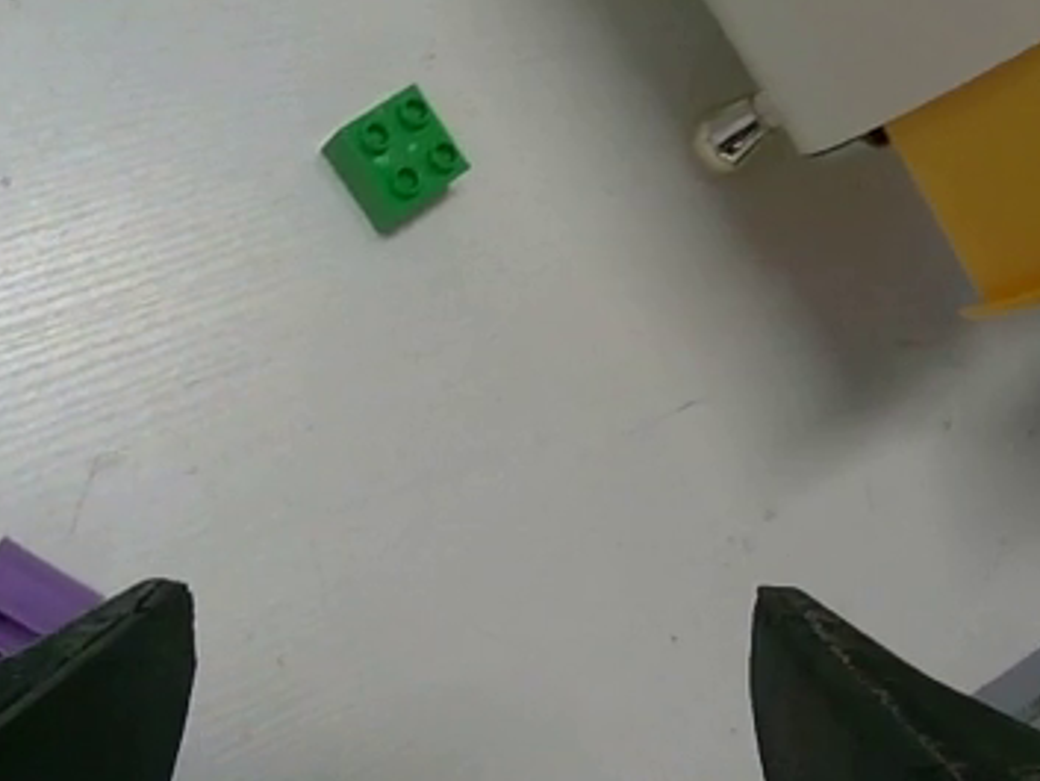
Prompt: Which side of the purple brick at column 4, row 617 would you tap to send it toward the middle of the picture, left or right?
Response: left

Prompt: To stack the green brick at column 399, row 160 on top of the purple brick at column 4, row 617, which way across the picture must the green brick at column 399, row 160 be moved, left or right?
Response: left

